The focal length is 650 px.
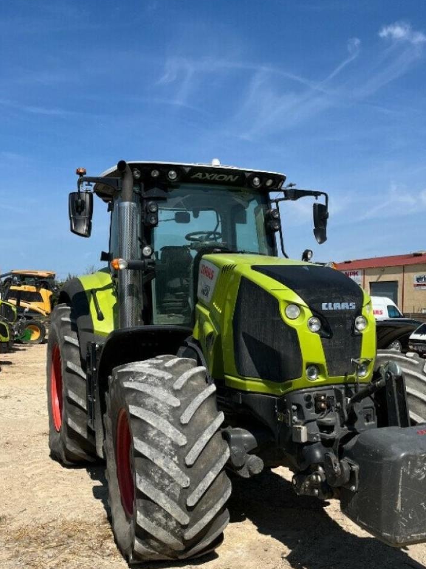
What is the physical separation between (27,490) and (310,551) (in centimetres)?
270

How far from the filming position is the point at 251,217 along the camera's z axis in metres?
5.65

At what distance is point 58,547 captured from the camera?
14.5ft

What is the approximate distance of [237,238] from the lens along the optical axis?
5.53 metres

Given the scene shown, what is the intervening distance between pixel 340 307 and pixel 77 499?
9.61 ft

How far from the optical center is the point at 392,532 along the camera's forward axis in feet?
10.5

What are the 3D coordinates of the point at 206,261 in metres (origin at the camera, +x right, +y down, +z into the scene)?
(-0.04, -0.17, 4.92)

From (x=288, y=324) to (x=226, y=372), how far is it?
2.24 feet

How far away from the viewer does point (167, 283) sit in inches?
208

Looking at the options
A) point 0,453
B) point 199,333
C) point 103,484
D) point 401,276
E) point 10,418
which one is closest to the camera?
point 199,333

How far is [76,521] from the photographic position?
4.94 metres

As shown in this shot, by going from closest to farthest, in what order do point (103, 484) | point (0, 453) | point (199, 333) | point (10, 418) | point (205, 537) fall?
point (205, 537), point (199, 333), point (103, 484), point (0, 453), point (10, 418)

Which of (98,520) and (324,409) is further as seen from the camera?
(98,520)

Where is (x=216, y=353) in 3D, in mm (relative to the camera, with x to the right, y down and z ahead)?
(26, 472, 4480)

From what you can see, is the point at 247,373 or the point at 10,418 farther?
the point at 10,418

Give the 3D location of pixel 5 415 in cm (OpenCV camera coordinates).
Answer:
(-308, 194, 981)

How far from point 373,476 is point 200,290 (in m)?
2.10

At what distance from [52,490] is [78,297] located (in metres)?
1.81

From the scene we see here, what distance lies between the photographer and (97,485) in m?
5.91

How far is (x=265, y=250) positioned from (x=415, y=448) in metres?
2.71

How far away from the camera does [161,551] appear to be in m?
3.80

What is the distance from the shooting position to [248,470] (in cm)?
407

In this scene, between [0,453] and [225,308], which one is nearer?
[225,308]
